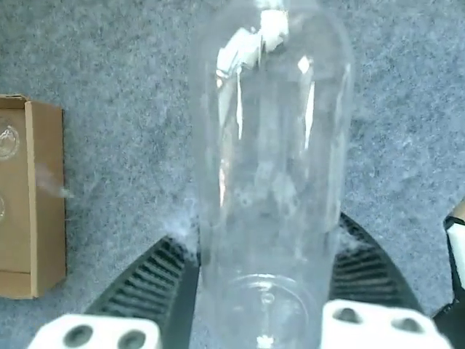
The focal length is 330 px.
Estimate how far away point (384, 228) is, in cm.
26.0
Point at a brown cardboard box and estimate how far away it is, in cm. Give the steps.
Position in the image: (40, 195)
Edge pixels: (33, 101), (33, 297)
Span in the image = 297 − 101 = 196 px
Physical span ≈ 16.2 cm
Depth = focal length × physical span / span in the image = 330 × 16.2 / 196 = 27.3 cm
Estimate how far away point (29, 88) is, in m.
0.294
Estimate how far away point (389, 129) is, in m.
0.255
